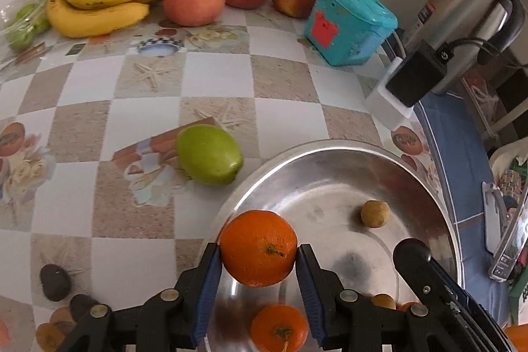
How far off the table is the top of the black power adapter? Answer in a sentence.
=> It reaches 9.6 centimetres.
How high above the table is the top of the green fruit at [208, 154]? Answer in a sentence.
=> It reaches 3.4 centimetres.
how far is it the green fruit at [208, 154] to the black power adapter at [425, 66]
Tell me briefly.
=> Looks like 20.9 centimetres.
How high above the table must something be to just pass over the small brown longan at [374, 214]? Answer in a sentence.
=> Its top is 2.2 centimetres up.
